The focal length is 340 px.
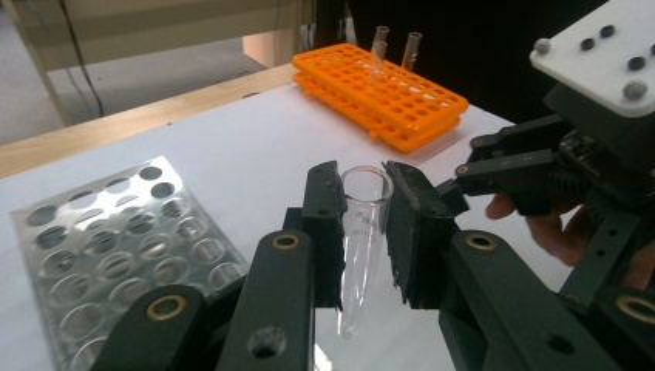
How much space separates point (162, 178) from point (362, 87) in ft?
0.954

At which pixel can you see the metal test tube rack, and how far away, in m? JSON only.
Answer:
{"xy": [107, 248], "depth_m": 0.205}

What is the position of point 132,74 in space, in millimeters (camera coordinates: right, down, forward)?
(-1173, -666, 2000)

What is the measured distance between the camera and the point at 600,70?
13.0 centimetres

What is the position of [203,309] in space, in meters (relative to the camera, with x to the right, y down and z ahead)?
(-0.022, 0.022, 0.059)

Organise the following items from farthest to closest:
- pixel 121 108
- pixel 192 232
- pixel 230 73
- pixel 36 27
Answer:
pixel 230 73, pixel 121 108, pixel 36 27, pixel 192 232

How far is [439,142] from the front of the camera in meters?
0.451

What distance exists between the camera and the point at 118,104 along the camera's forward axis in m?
1.732

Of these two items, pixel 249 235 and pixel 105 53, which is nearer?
pixel 249 235

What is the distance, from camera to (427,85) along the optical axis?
0.476m

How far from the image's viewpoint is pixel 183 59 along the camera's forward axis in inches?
87.25

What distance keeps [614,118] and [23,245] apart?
319 millimetres

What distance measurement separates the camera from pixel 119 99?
1.768m

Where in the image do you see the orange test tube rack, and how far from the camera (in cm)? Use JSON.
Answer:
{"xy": [382, 93], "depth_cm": 44.2}

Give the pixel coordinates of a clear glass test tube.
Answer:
(359,245)

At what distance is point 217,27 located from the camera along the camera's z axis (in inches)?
59.79

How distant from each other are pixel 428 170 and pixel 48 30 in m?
1.464

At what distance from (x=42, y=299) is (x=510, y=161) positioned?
0.264m

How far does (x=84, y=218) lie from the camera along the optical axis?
0.220 metres

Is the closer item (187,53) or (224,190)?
(224,190)
